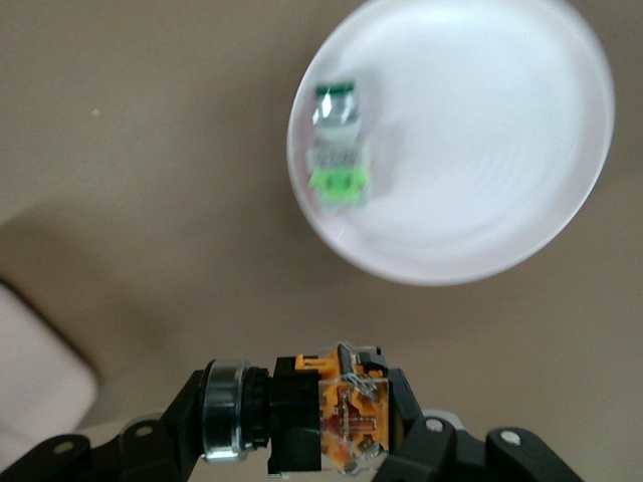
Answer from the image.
Q: How far into the scene is pixel x=148, y=389, counting from the camera (centimeters)?
A: Roughly 44 cm.
Q: Camera distance of the pink plate near x=482, y=152 (centimeters)?
A: The depth is 25 cm.
Q: Depth of the orange switch near x=322, y=410 from the viewer (centimeters)?
A: Depth: 13 cm.
Q: Tell me which of pixel x=95, y=131 and pixel x=79, y=252 sits nearer to the lens.
A: Pixel x=95, y=131 is the nearer one.
Q: Can you tell how far pixel x=460, y=450 is from the camera (centimeters)?
A: About 11 cm.
Q: Measure the orange switch near x=322, y=410 to the pink plate near x=482, y=152, straight line. In centimeters, please.
A: About 19 cm.
